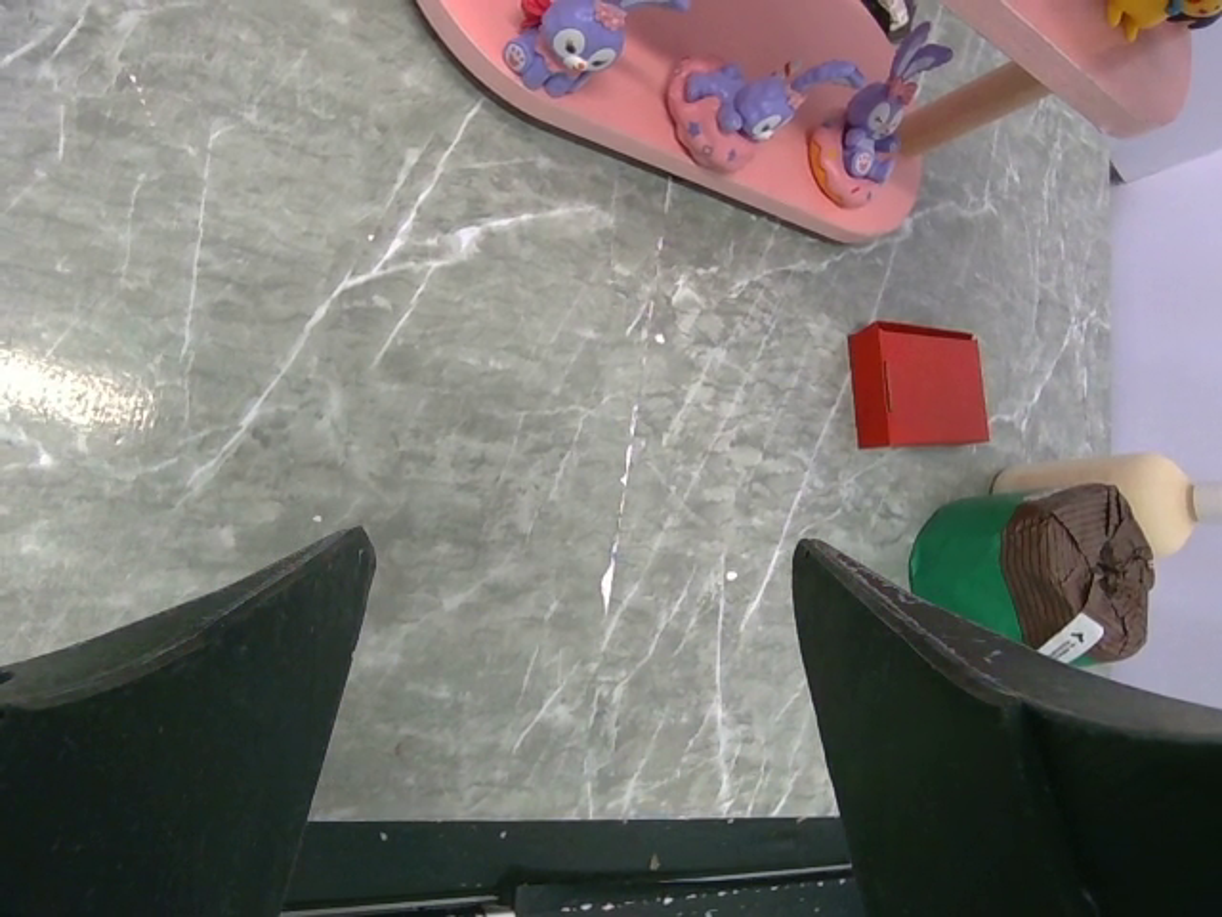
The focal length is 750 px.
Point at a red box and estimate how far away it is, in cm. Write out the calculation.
Location: (919, 381)
Edge pixels: (917, 326), (920, 444)
Size in pixels = √((920 − 917)² + (444 − 326)²) = 118 px
True size ≈ 8.5 cm
Depth = focal length × true size ÷ size in pixels = 750 × 8.5 ÷ 118 = 54.0 cm
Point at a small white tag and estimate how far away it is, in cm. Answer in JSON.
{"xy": [1079, 635], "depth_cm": 44.5}
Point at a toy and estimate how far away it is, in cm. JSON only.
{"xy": [569, 39], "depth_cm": 31.8}
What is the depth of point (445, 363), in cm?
34.6
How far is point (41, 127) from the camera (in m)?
0.265
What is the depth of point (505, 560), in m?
0.354
